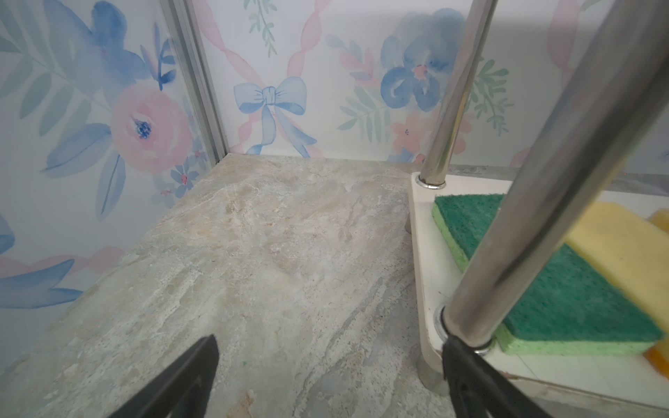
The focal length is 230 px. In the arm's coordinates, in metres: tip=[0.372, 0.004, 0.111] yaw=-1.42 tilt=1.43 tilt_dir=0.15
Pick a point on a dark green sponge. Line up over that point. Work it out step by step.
Dark green sponge: at (564, 300)
Spot straight below the gripper: below the image
Offset right in the image ≈ 0.127 m
Offset up in the image ≈ 0.027 m
Image right, in the arm's axes = (cos(yaw), sin(yaw)) = (cos(-1.42), sin(-1.42)) = (0.150, -0.989)
Image up, in the arm's axes = (-sin(yaw), cos(yaw)) = (0.989, 0.150)
Move = offset right * image right + offset up * image up = 0.127 * (0.150, -0.989) + 0.027 * (0.989, 0.150) = (0.046, -0.122) m
New position = tip + move = (0.372, 0.004) + (0.046, -0.122) = (0.418, -0.118) m
Length of the move = sqrt(0.046^2 + (-0.122)^2) = 0.130 m
Lined up already (within 0.02 m)? 0.130 >= 0.02, so no
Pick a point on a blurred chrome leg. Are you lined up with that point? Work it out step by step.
Blurred chrome leg: at (558, 181)
Spot straight below the gripper: below the image
Offset right in the image ≈ 0.069 m
Offset up in the image ≈ 0.012 m
Image right, in the arm's axes = (cos(yaw), sin(yaw)) = (cos(-1.42), sin(-1.42)) = (0.150, -0.989)
Image up, in the arm's axes = (-sin(yaw), cos(yaw)) = (0.989, 0.150)
Move = offset right * image right + offset up * image up = 0.069 * (0.150, -0.989) + 0.012 * (0.989, 0.150) = (0.022, -0.066) m
New position = tip + move = (0.372, 0.004) + (0.022, -0.066) = (0.394, -0.062) m
Length of the move = sqrt(0.022^2 + (-0.066)^2) = 0.070 m
Lined up (within 0.02 m)? 0.070 >= 0.02, so no
